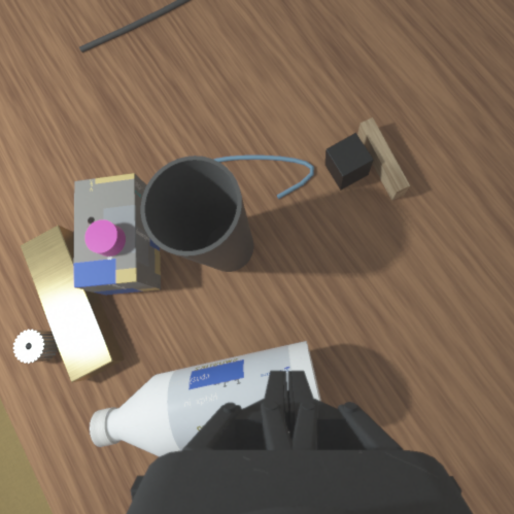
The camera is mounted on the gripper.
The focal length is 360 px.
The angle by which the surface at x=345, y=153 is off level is 0 degrees.
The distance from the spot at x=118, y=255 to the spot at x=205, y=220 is 8.2 cm.
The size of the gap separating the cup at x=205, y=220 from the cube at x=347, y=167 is 9.4 cm.
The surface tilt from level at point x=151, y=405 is 21 degrees.
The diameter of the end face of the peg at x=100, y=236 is 2.9 cm.
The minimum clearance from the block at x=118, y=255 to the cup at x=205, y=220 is 4.2 cm.
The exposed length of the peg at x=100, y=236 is 1.4 cm.
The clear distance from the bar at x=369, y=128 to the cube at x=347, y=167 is 0.8 cm.
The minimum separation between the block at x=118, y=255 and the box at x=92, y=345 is 0.7 cm.
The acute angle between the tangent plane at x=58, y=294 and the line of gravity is 90 degrees.
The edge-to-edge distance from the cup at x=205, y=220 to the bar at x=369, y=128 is 13.3 cm.
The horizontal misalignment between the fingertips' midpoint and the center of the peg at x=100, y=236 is 19.7 cm.
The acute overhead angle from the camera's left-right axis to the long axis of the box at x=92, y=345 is 64 degrees.
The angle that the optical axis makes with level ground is 74 degrees.
